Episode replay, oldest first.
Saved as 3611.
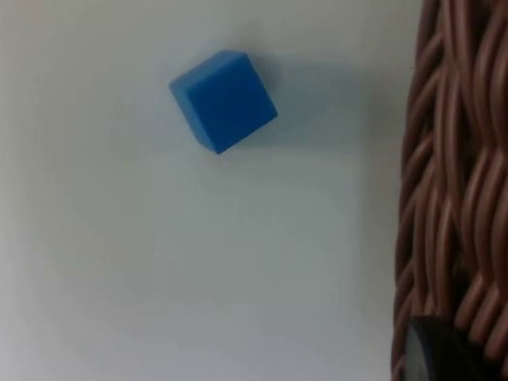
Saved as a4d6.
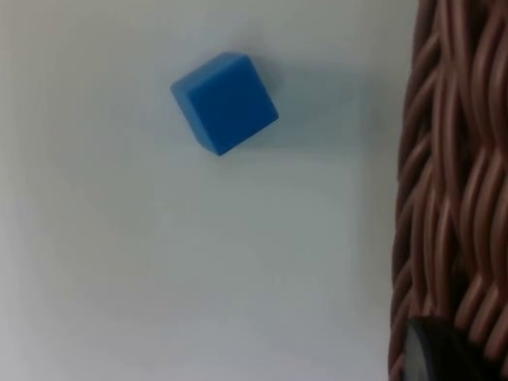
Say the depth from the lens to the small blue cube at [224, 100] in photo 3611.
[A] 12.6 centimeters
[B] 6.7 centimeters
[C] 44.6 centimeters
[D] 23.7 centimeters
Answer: D
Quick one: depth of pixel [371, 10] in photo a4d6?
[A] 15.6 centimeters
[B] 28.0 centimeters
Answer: B
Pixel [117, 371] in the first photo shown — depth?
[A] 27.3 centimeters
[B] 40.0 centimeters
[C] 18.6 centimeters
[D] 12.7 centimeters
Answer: A
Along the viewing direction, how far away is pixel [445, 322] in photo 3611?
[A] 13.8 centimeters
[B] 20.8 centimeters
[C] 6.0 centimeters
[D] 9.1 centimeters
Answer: A
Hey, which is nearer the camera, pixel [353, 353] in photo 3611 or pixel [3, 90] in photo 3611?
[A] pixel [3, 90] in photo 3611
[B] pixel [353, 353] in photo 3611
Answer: A
